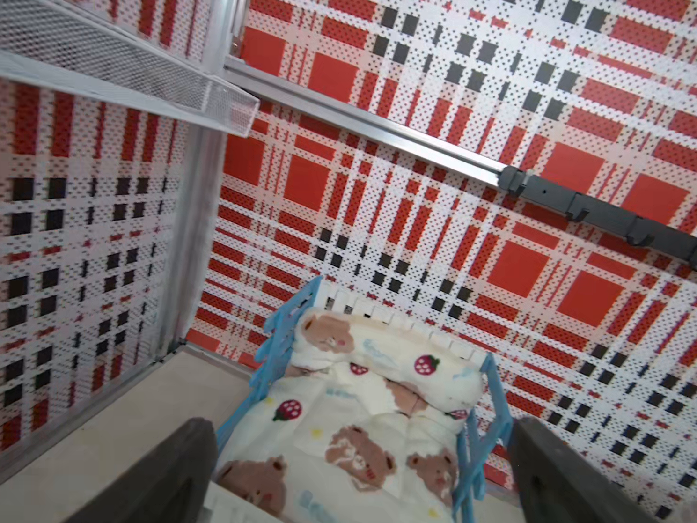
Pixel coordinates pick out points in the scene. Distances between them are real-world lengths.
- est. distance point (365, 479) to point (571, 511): 344 millimeters
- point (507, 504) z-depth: 517 millimeters
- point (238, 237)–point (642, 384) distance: 710 millimeters
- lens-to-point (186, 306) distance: 609 millimeters
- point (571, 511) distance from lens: 69 millimeters
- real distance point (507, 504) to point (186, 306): 648 millimeters
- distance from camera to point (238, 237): 584 millimeters
